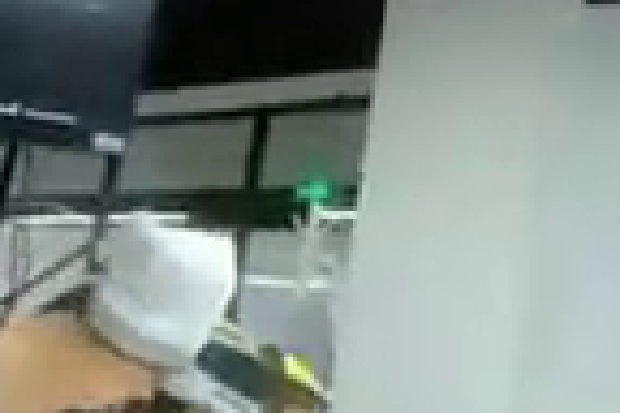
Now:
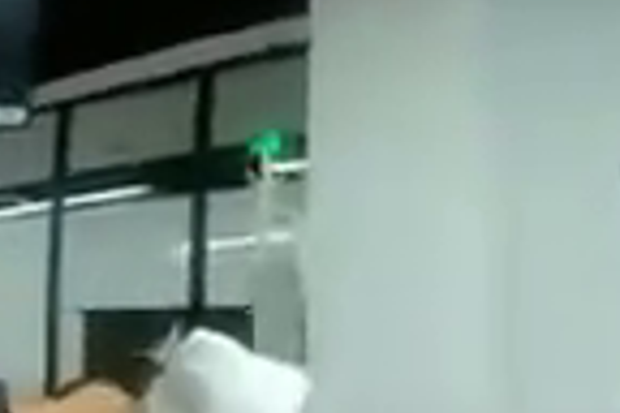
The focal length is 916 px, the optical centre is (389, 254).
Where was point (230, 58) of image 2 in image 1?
[296, 101]
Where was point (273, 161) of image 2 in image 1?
[321, 208]
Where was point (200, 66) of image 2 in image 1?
[265, 106]
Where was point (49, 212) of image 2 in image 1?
[91, 227]
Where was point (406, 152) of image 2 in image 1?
[452, 218]
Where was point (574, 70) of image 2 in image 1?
out of view
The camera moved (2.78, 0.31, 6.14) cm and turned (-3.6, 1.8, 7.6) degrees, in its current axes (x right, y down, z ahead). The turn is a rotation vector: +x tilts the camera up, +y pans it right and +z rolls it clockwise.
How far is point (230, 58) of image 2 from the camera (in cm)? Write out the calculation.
Match in image 1: (296, 101)
Lens distortion: too large to triangulate
Estimated depth ≈ 429.7 cm
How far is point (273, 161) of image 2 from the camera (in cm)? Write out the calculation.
Match in image 1: (321, 208)
Lens distortion: small
Without the rotation = (321, 208) rotated by (3.6, -1.8, -7.6) degrees = (282, 161)
Disparity in x = 282 - 273 = 9 px, too small to triangulate
Estimated depth ≈ 405.1 cm
